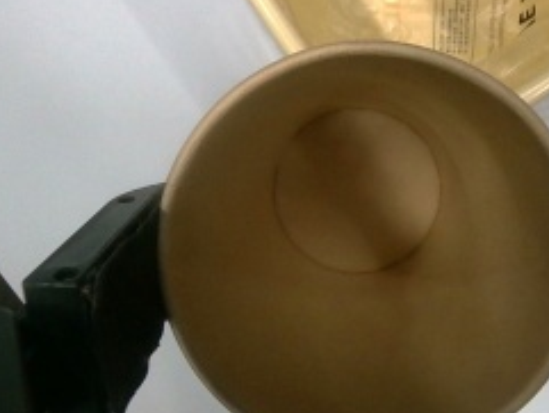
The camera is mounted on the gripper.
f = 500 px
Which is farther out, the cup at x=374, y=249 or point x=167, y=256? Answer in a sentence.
Comparing the cup at x=374, y=249 with point x=167, y=256, the object at greater depth is the cup at x=374, y=249.
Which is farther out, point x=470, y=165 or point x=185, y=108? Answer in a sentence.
Comparing point x=470, y=165 with point x=185, y=108, the object at greater depth is point x=185, y=108.
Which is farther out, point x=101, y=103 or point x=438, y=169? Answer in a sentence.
Comparing point x=101, y=103 with point x=438, y=169, the object at greater depth is point x=101, y=103.
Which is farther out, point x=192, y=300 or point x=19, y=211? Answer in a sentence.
Comparing point x=192, y=300 with point x=19, y=211, the object at greater depth is point x=19, y=211.
